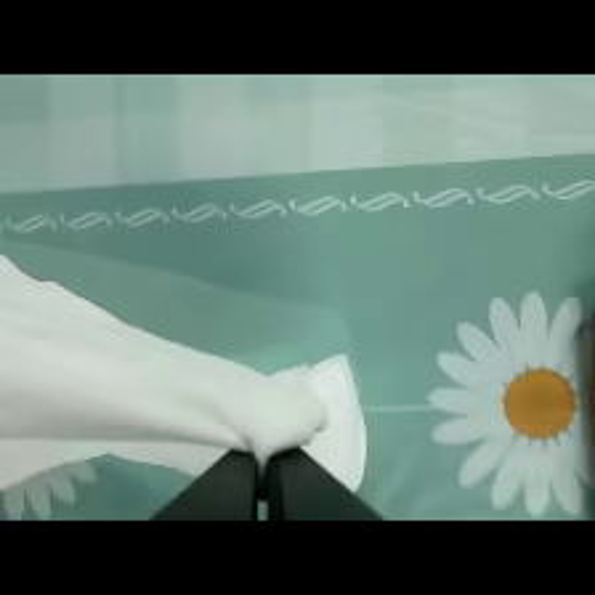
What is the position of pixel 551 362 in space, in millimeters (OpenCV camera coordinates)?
(170, 19, 354)

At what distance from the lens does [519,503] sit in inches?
14.08

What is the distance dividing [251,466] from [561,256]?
269 mm

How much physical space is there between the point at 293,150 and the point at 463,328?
147 millimetres

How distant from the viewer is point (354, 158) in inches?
14.38

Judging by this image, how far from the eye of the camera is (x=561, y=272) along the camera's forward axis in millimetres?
352

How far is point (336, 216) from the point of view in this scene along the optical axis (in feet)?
1.20

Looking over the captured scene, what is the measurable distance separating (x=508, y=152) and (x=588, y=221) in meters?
0.06

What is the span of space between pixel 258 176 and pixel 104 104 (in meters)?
0.11

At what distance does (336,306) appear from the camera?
0.37 metres

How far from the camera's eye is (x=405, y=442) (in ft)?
1.20

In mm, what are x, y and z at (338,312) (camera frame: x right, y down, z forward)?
(49, -11, 368)

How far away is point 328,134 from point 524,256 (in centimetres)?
13.6

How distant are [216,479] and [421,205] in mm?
259

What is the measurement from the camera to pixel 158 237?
1.248 feet

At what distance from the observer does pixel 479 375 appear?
14.05 inches

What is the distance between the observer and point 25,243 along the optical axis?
1.271 feet

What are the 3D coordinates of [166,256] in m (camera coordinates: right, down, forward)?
(-0.058, -0.046, 0.380)
